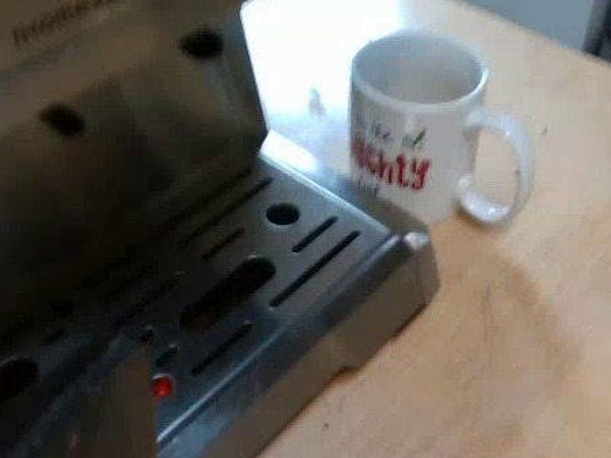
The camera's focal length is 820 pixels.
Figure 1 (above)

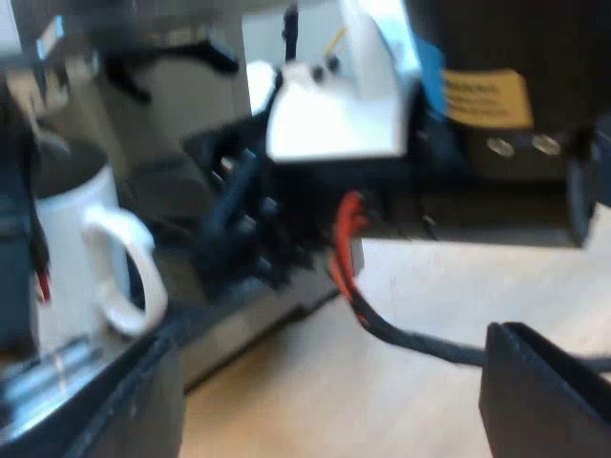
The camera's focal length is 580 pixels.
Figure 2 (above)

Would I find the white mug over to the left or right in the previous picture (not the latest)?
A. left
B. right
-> B
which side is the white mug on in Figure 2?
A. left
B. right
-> A
